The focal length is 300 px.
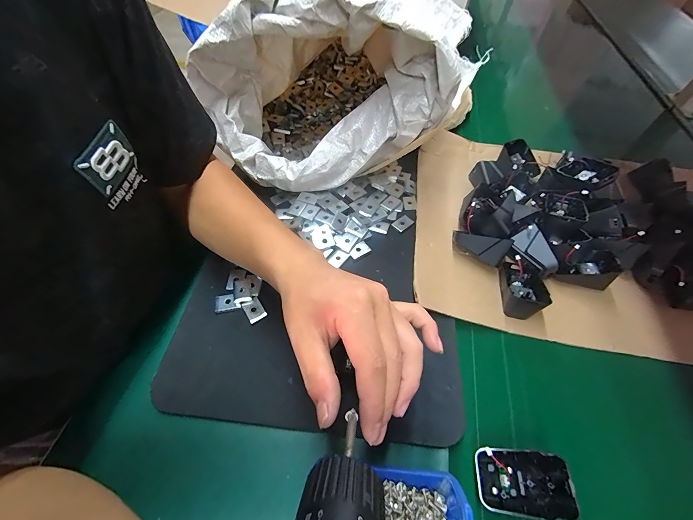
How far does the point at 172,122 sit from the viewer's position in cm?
26.7

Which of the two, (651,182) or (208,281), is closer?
(208,281)

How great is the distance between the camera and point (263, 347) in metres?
0.317

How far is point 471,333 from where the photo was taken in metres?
0.348

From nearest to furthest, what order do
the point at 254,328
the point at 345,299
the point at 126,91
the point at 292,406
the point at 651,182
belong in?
the point at 345,299 → the point at 126,91 → the point at 292,406 → the point at 254,328 → the point at 651,182

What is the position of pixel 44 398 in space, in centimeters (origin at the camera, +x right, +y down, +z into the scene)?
(-23.8, 11.0, 23.7)

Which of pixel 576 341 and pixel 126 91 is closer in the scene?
pixel 126 91

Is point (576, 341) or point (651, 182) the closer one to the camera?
point (576, 341)

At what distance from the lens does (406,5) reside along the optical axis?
0.344 meters

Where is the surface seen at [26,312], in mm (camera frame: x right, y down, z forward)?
(-200, 33, 188)

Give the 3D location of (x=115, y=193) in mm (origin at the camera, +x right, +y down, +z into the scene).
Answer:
(-170, -49, 221)

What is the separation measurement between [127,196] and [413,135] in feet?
1.111

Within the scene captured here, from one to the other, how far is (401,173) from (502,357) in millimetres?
296

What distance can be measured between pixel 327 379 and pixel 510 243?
0.290 meters

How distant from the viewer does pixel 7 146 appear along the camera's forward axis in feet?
0.521

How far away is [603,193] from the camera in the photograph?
45.2cm

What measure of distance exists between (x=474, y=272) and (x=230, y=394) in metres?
0.312

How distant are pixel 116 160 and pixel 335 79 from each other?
0.480 meters

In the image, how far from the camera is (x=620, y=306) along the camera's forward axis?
372mm

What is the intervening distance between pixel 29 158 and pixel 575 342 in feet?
1.619

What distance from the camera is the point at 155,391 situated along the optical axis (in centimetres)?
28.9

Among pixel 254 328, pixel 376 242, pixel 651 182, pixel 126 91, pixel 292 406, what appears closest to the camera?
pixel 126 91

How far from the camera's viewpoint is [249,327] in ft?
1.075
